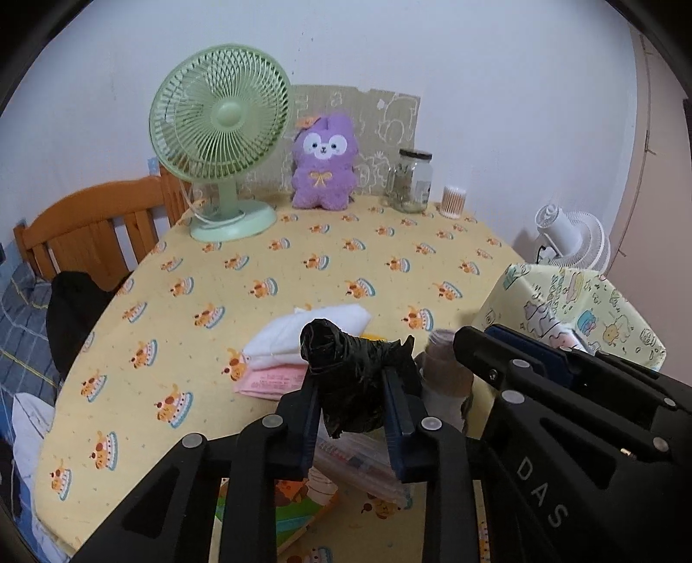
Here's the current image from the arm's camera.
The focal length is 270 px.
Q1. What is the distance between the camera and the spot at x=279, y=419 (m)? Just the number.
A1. 0.077

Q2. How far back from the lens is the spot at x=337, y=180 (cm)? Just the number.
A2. 50.4

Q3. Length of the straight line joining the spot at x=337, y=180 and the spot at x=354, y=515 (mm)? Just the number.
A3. 537

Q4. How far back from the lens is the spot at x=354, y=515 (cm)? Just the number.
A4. 13.5

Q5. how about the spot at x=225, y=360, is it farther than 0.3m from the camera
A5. no

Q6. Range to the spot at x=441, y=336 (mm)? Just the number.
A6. 143

